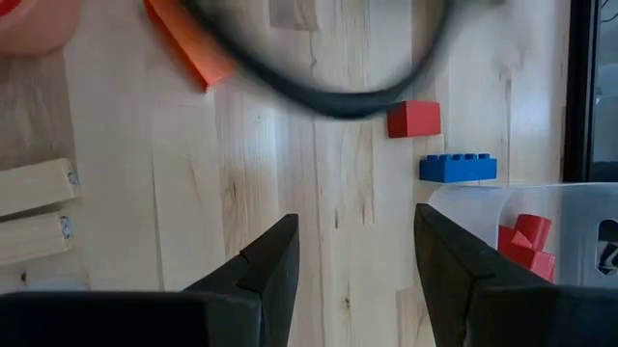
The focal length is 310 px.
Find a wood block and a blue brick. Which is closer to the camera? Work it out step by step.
Wood block: pixel (40, 184), depth ≈ 18.0 cm
Blue brick: pixel (458, 168), depth ≈ 27.5 cm
Compare the depths: 18.0 < 27.5
Closer: wood block
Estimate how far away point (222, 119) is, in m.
0.228
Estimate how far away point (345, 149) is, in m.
0.268
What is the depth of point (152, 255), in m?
0.218
